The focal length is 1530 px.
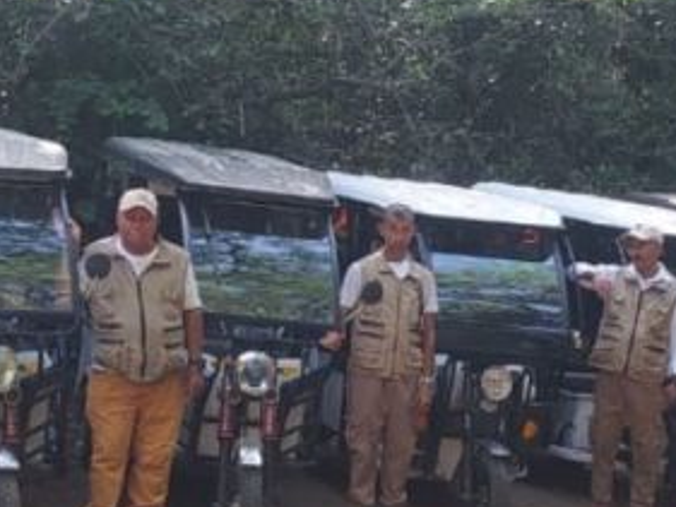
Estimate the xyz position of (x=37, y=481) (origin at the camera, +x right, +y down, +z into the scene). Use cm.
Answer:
(-176, 134, 888)

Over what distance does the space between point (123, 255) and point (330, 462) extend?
2.40 m

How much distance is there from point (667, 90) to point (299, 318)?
7.04 m

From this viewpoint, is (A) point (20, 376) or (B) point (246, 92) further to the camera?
(B) point (246, 92)

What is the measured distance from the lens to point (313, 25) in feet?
39.0

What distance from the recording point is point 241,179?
27.7 feet

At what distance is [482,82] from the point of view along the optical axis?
13.1m

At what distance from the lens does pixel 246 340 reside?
8.21m

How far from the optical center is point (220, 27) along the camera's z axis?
11358 millimetres

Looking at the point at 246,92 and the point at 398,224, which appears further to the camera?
the point at 246,92

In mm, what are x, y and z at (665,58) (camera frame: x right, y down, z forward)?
(3043, -1801, 14394)

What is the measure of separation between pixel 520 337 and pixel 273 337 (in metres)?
1.62

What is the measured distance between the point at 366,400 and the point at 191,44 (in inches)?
157

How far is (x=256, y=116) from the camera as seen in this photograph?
1170 cm

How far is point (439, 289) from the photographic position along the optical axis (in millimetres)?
8976

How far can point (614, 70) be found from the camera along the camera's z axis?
44.8ft

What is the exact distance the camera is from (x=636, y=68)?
1435 cm

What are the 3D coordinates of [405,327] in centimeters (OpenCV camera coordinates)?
(36, 40, 818)

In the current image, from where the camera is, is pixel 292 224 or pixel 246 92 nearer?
pixel 292 224

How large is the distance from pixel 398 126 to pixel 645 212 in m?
2.87

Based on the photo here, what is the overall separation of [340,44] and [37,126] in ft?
8.43
